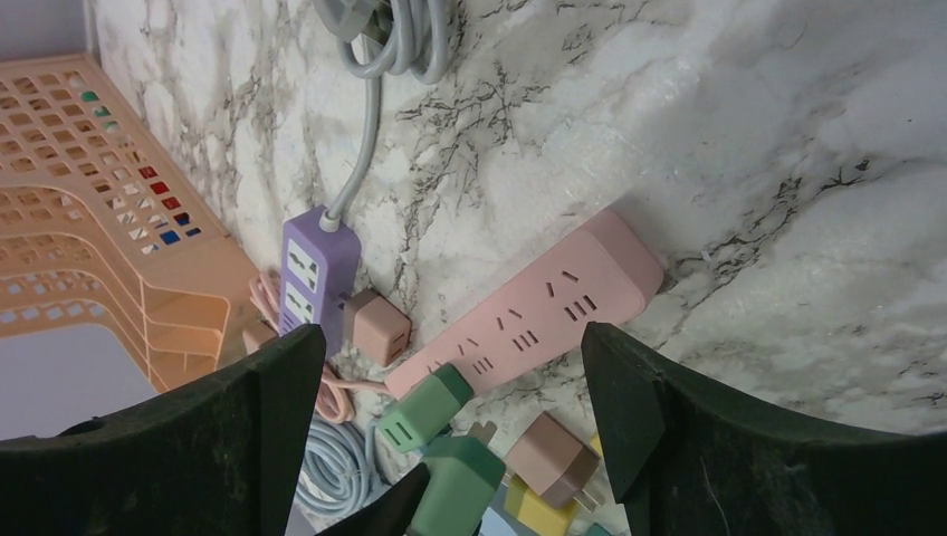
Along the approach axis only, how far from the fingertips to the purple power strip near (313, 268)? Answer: About 5.6 in along the axis.
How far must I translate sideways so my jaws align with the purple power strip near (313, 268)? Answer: 4.3 in to the left.
